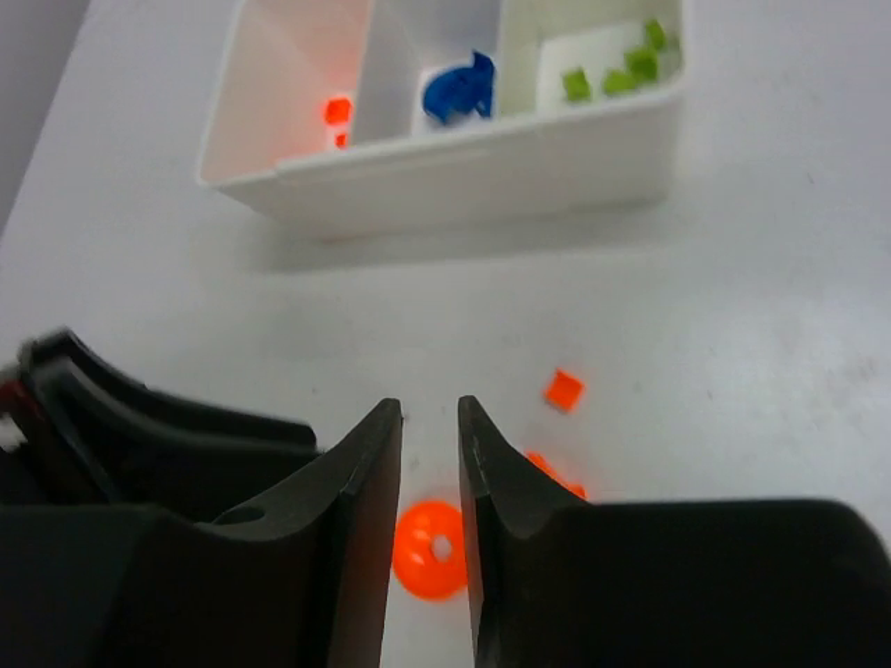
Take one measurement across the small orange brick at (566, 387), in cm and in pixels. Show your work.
True size ≈ 1.7 cm
Edge pixels: (557, 406), (572, 376)
Size in the image = √((572 - 557)² + (406 - 376)²) = 34 px
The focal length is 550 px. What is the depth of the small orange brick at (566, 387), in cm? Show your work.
Distance from the camera = focal length · true size / size in the image = 550 · 1.7 / 34 = 27.5 cm
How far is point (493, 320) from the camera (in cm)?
31.4
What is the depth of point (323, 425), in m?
0.342
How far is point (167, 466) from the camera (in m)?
0.191
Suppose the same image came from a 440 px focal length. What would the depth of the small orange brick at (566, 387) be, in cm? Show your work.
Distance from the camera = focal length · true size / size in the image = 440 · 1.7 / 34 = 22.0 cm
